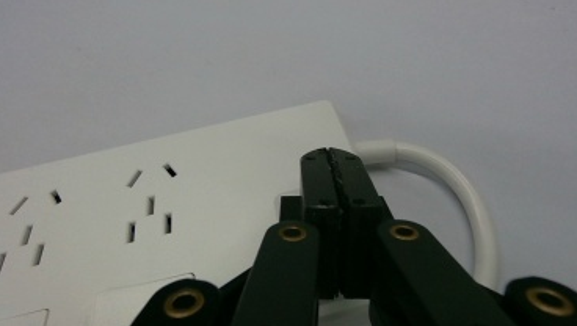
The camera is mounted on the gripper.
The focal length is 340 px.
I'm wondering how far the spot at pixel <388, 32> is from the strip seen at <146, 220>. Use a full sentence.
Answer:
A straight line from the strip seen at <146, 220> to the spot at pixel <388, 32> would be 0.179 m long.
Which one is more in the foreground, the spot at pixel <558, 22> or the spot at pixel <206, 141>? Use a full sentence.
Answer:
Between the spot at pixel <206, 141> and the spot at pixel <558, 22>, the nearer to the camera turns out to be the spot at pixel <206, 141>.
Give the depth of the strip seen at <146, 220> relative to the camera. Use a full sentence.
Answer:
In this image, the depth of the strip seen at <146, 220> is roughly 0.119 m.
What's the camera depth reading for the spot at pixel <388, 32>? Use a full sentence.
Answer:
The spot at pixel <388, 32> sits 0.213 m from the camera.
